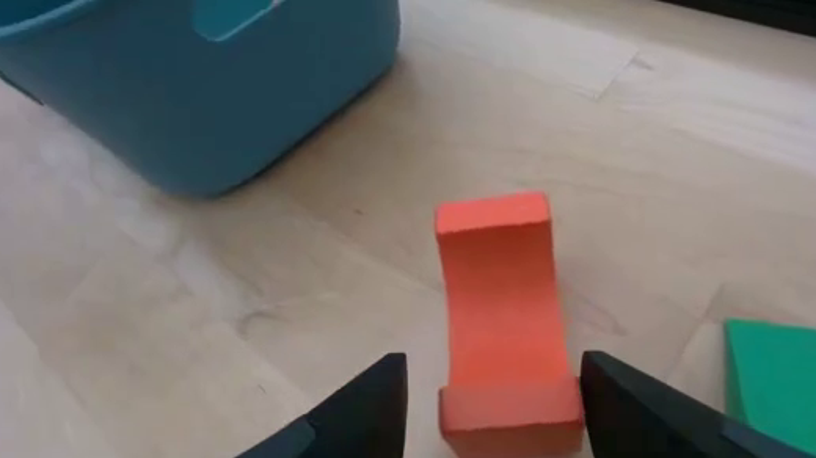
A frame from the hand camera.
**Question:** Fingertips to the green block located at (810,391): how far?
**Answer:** approximately 6.9 cm

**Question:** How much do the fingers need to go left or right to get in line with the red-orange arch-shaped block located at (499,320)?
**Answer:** 0.4 cm to the right

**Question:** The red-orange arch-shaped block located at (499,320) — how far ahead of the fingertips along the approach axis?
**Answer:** approximately 2.0 cm

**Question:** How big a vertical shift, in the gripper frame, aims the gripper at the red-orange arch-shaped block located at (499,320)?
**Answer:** 0.3 cm up

